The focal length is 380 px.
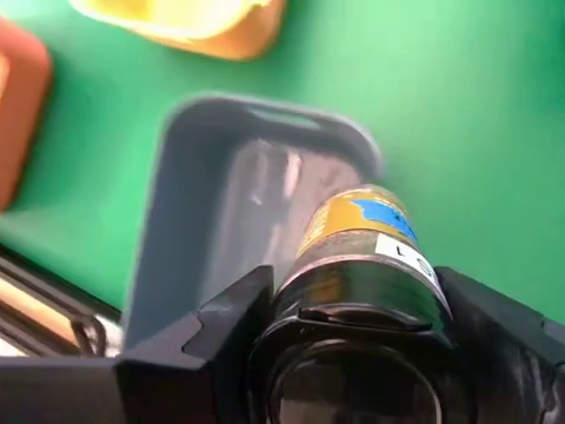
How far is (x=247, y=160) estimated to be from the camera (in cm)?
30.1

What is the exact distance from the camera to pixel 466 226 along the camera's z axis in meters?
0.262

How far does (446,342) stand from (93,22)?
1.294 ft

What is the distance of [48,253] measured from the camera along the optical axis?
37.2 cm

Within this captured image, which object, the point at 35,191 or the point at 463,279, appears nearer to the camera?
the point at 463,279

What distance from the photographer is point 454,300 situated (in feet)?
0.264

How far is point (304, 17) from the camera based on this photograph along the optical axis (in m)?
0.292

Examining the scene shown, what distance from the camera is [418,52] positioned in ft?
0.880

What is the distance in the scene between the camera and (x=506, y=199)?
0.832 feet

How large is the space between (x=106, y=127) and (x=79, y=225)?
9.3 cm

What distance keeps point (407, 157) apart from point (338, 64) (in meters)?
0.088

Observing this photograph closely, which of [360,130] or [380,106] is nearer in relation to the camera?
[360,130]

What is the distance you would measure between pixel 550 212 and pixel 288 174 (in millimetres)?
185

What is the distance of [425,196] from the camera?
0.885 ft

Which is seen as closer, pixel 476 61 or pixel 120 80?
pixel 476 61

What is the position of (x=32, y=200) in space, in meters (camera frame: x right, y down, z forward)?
(-0.237, -0.010, 0.376)

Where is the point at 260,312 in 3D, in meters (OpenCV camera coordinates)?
(-0.005, 0.022, 0.084)

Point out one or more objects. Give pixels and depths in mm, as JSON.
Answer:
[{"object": "spice jar", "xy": [357, 254], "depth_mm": 84}]
